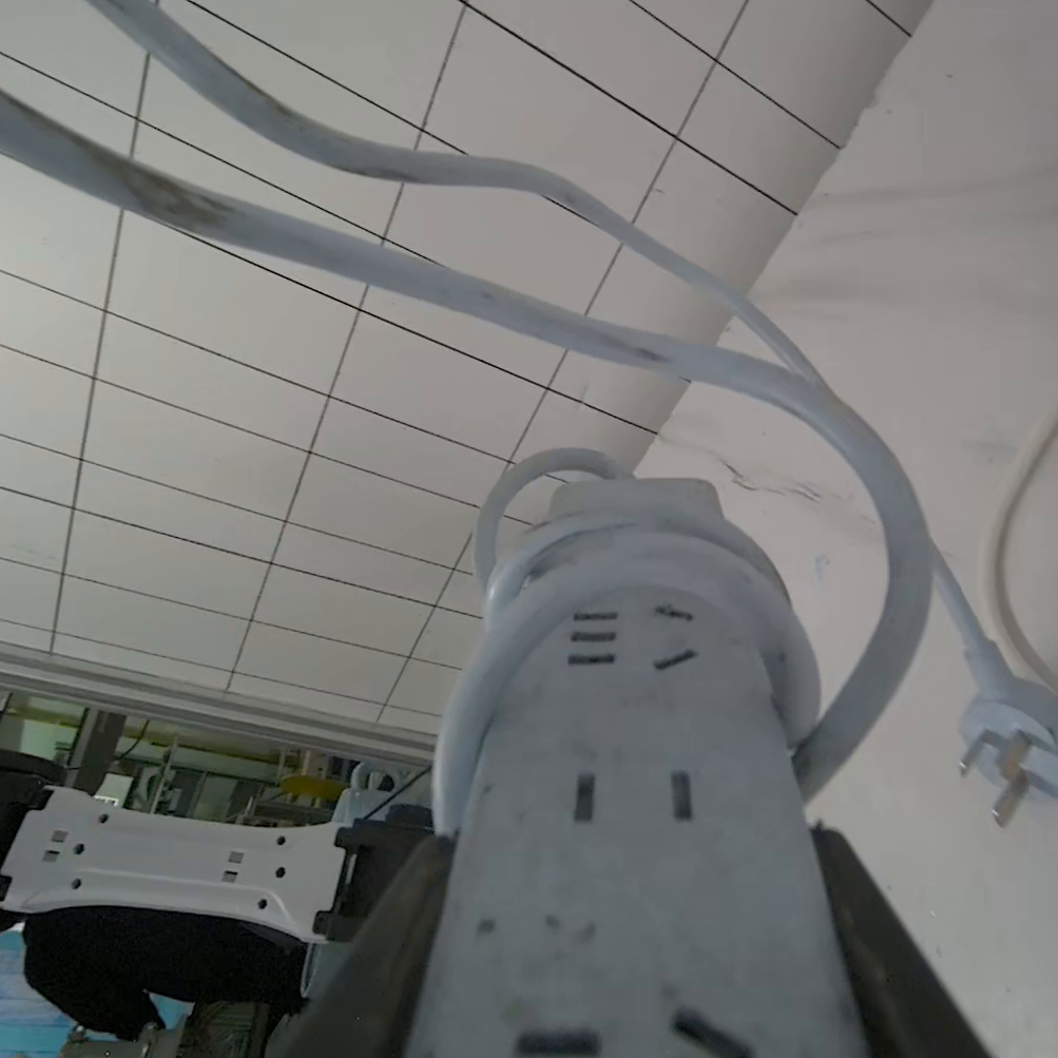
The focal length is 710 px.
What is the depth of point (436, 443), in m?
0.648
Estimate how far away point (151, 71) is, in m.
0.462
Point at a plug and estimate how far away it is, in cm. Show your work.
Location: (1026, 738)
Opposite edges: (959, 763), (1052, 694)
Span in pixels = √((1052 − 959)² + (763 − 694)²) = 116 px
Physical span ≈ 4.0 cm
Distance = focal length × physical span ÷ span in pixels = 710 × 4.0 ÷ 116 = 24.5 cm
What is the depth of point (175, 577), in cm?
68.8
